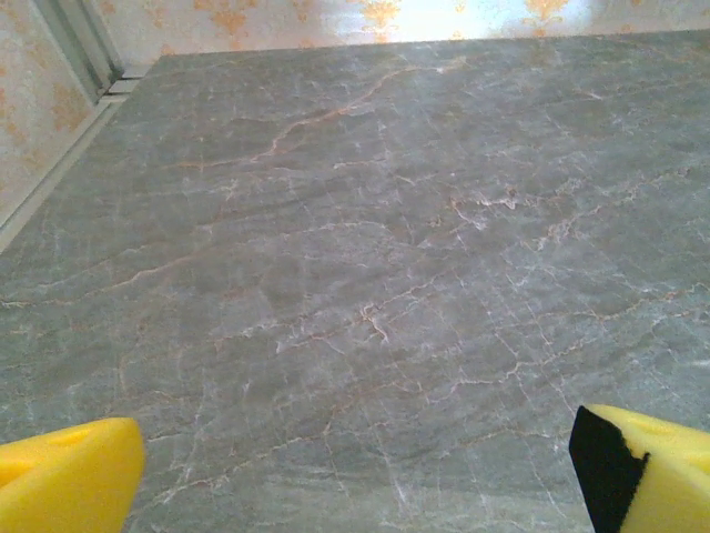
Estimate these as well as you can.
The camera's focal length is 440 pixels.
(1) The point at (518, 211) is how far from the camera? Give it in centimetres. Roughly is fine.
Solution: 24 cm
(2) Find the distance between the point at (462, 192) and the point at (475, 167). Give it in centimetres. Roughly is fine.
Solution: 3 cm
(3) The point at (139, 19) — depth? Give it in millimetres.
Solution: 418 mm
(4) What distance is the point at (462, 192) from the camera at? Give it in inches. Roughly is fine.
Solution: 10 in
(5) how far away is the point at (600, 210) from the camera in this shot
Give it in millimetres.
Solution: 238 mm
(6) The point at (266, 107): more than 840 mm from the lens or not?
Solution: no
